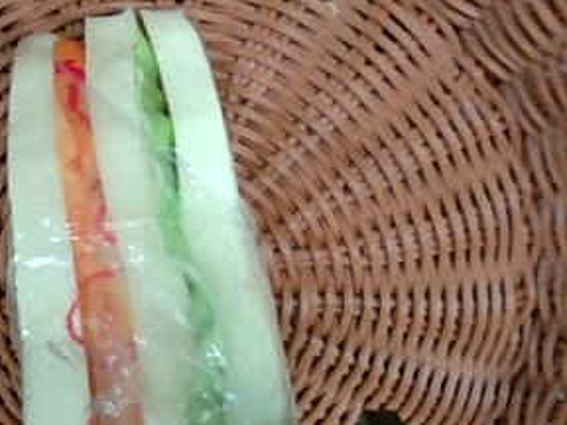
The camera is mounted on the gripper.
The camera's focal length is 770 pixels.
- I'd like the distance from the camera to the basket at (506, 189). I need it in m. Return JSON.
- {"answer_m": 0.226}
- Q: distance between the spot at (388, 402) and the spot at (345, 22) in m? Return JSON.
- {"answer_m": 0.113}
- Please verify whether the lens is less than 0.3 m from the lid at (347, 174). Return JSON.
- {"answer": null}
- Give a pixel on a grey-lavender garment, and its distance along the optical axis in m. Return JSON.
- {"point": null, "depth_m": null}
